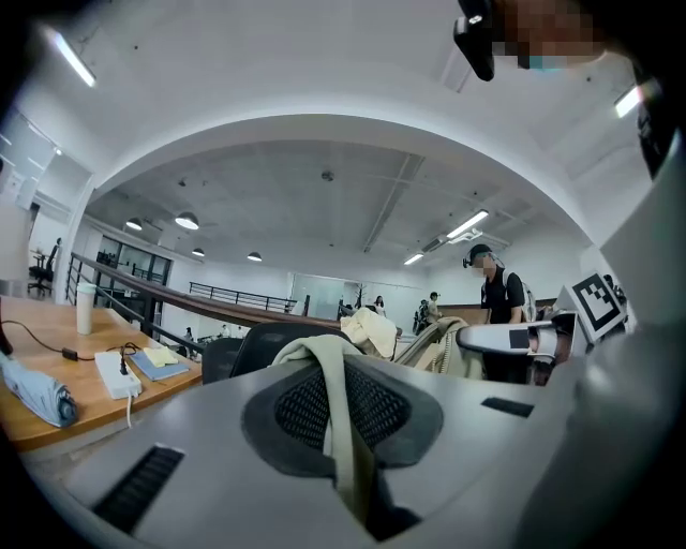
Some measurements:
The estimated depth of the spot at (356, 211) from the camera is 3.95 m.
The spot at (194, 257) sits 4.94 m from the camera.
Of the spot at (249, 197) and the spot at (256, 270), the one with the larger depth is the spot at (256, 270).
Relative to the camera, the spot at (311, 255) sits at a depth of 5.63 m.
